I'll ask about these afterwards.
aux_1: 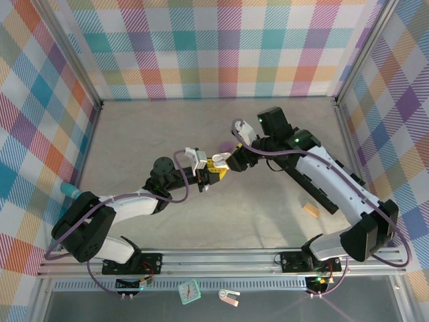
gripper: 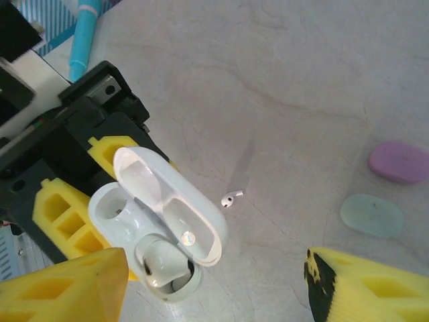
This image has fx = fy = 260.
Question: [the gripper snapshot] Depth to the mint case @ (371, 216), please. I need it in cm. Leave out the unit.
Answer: 28

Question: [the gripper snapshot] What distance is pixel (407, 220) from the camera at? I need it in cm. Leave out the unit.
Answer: 29

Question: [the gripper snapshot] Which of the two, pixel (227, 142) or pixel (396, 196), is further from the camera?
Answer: pixel (227, 142)

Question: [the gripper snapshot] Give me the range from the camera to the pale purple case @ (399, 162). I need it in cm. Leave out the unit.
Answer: 29

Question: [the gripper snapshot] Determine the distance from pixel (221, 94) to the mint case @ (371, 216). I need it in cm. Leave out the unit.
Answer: 26

